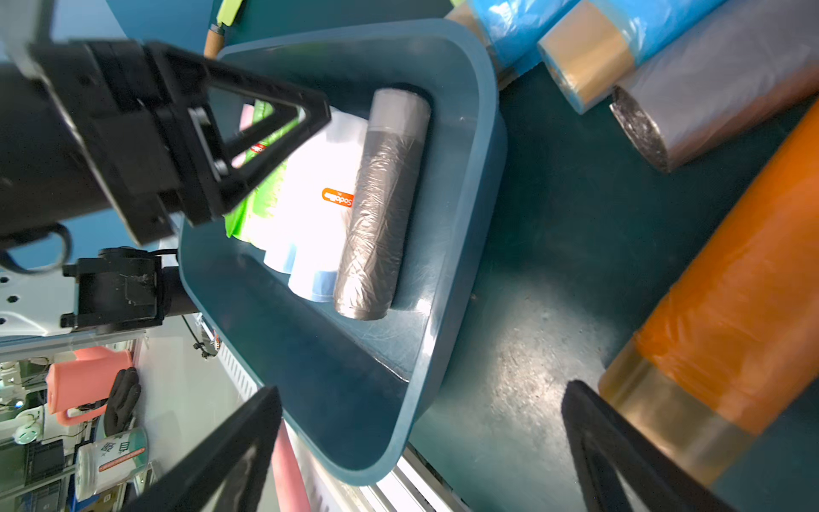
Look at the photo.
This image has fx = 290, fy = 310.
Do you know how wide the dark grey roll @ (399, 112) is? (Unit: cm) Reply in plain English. The physical width of the dark grey roll @ (399, 112) comes out to 4.2cm.
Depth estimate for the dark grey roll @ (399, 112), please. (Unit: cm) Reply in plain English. In camera coordinates, the dark grey roll @ (399, 112) has a depth of 19.8cm.
